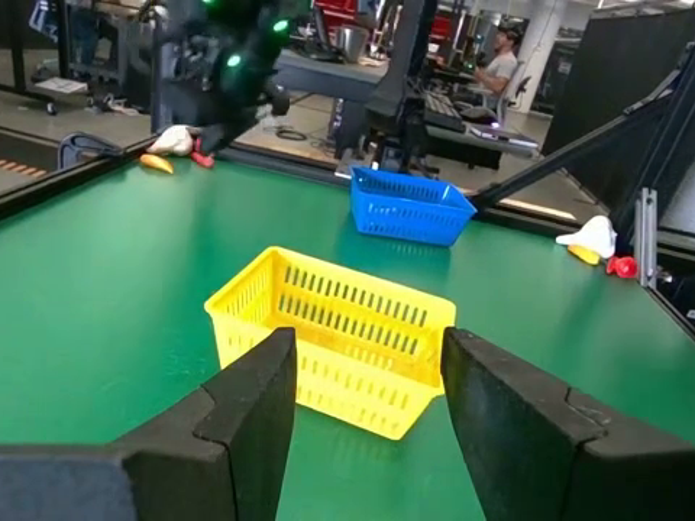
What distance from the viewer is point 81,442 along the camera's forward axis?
0.258m

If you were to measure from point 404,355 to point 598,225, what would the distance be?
1.629ft

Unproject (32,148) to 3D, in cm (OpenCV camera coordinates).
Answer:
(-195.2, -69.6, 280.6)

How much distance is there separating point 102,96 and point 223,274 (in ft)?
11.995

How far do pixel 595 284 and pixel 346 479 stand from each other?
496 mm

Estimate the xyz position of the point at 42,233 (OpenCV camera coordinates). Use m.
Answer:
(-0.302, -0.027, 0.449)

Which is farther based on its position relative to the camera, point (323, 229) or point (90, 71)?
point (90, 71)

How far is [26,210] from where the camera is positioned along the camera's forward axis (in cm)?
48.1

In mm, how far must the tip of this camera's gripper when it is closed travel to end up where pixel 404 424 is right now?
199

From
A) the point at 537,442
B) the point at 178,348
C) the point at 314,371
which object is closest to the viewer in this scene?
the point at 537,442

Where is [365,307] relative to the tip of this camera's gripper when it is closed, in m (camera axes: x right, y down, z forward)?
(0.008, 0.017, 0.258)

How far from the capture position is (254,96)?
0.540 m

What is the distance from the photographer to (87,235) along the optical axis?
465 millimetres

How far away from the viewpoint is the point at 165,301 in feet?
1.292

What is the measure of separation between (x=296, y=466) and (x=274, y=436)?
0.701 feet

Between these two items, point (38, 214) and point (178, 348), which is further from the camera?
point (38, 214)

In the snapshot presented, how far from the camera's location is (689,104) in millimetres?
644

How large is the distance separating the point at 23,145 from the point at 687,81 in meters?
3.335

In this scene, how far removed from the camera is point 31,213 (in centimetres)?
47.9

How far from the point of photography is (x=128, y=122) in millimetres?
3418

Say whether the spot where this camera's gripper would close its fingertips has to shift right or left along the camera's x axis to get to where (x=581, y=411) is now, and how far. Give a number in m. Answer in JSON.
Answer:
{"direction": "right", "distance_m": 0.028}

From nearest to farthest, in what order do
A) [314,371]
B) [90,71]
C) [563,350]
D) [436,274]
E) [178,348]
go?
[314,371]
[178,348]
[563,350]
[436,274]
[90,71]

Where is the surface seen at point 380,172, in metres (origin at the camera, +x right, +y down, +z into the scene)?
(0.045, -0.123, 0.665)

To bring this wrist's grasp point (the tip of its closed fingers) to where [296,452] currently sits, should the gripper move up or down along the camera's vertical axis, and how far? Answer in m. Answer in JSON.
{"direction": "down", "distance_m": 0.096}

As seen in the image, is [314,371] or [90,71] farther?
[90,71]

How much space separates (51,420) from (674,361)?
21.98 inches

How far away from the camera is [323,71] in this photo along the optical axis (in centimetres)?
116.0
